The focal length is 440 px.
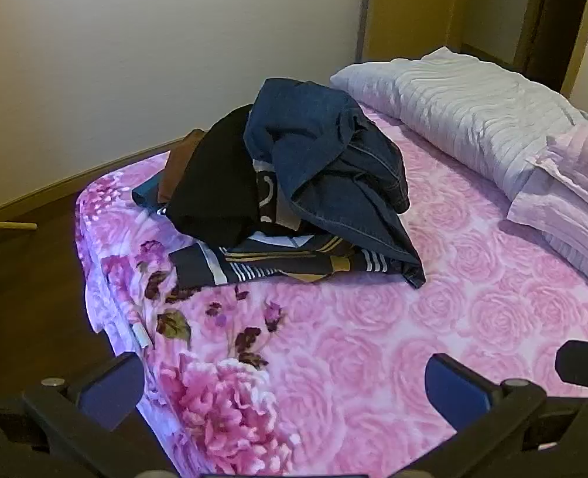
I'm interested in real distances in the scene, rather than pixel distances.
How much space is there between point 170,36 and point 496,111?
125.6cm

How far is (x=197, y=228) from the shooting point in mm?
725

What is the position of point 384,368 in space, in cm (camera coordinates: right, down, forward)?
(13.9, 19.7, 64.5)

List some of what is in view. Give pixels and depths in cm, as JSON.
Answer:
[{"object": "striped cloth", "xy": [263, 266], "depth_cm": 72.9}, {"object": "black garment", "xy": [216, 190], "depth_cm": 70.9}, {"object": "blue jeans", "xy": [333, 172], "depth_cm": 69.1}, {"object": "bed", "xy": [503, 301], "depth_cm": 75.9}]

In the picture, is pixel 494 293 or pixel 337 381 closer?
pixel 337 381

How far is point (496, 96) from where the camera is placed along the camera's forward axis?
1.072m

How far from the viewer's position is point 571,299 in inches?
30.11

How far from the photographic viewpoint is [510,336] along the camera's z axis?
70.4cm

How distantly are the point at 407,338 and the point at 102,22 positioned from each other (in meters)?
1.467

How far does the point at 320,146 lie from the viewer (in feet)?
2.188

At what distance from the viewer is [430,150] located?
1076 mm

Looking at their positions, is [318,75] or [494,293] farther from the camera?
[318,75]

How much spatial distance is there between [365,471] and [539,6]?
11.844 feet

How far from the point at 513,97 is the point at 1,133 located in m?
1.724

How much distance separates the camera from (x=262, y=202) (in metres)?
0.677

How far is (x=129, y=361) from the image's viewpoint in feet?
0.397

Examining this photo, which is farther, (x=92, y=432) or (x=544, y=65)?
(x=544, y=65)

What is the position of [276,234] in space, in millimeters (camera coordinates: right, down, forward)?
(-28, -7, 705)
